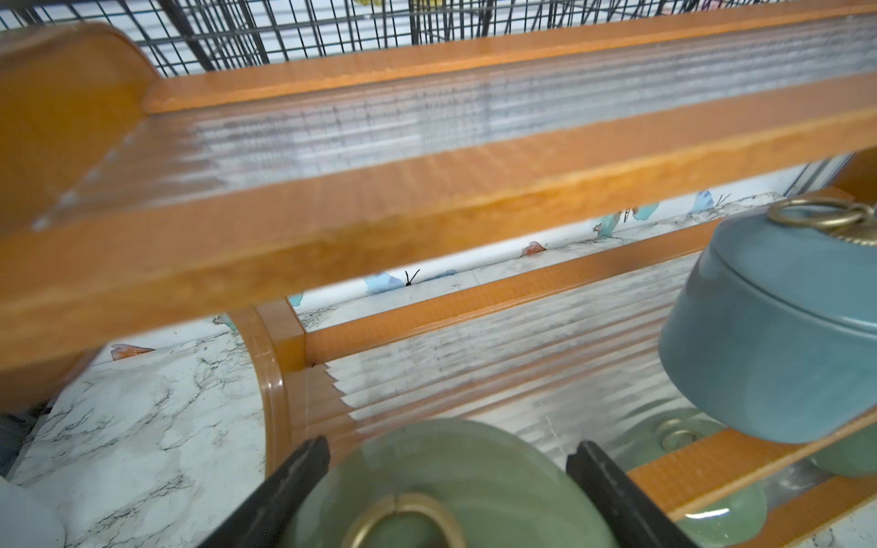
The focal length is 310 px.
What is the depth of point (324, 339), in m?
0.192
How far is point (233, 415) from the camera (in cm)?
32.3
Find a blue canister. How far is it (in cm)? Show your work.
Pixel: (768, 343)
Edges: (767, 211), (767, 439)
Apparent span = 439 - 211 = 228 px
True span ≈ 9.3 cm
Distance from the camera = focal length × true span / apparent span = 310 × 9.3 / 228 = 12.6 cm
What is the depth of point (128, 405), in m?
0.332
